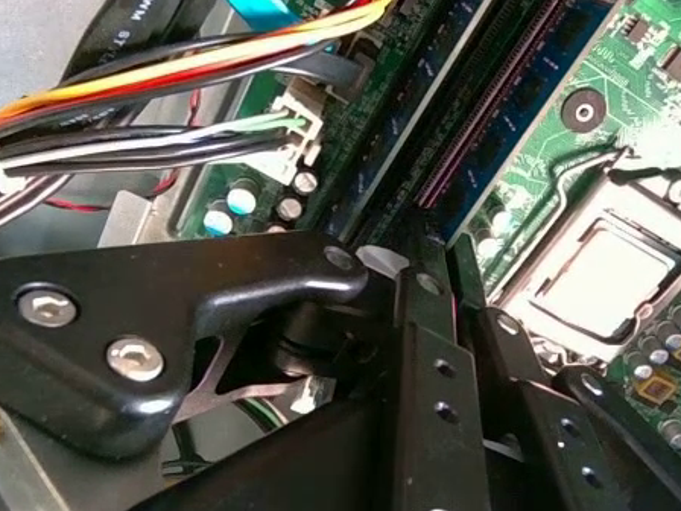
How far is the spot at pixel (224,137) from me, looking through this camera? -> 126 millimeters
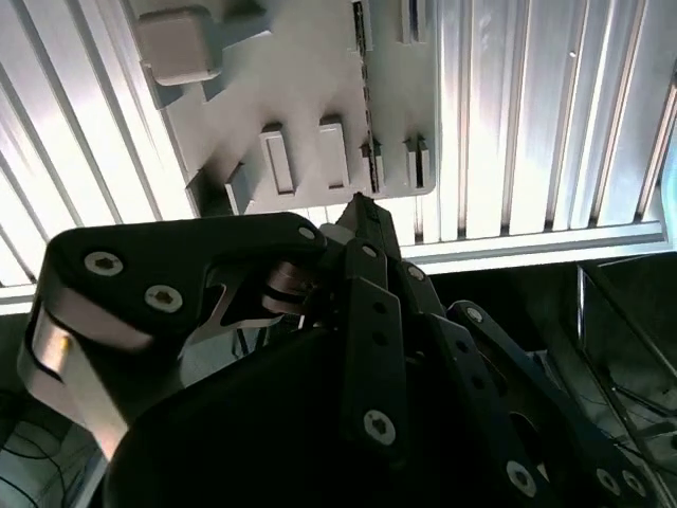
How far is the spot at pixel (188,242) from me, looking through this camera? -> 91 millimeters
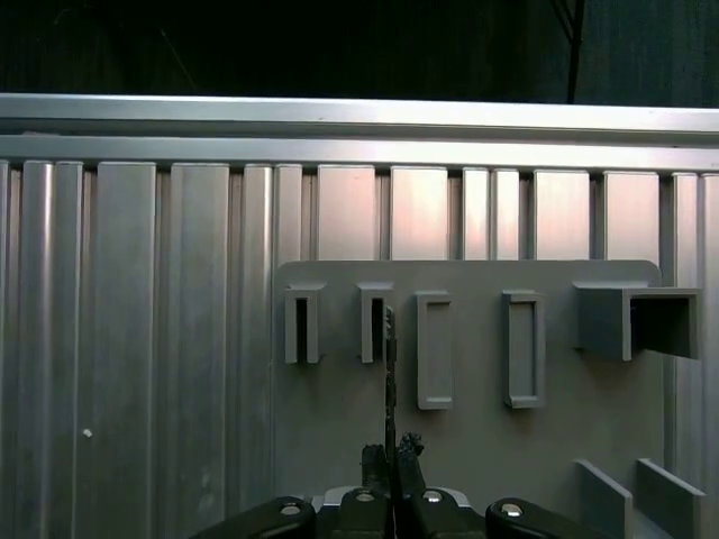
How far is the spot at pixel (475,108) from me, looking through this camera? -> 242 millimeters
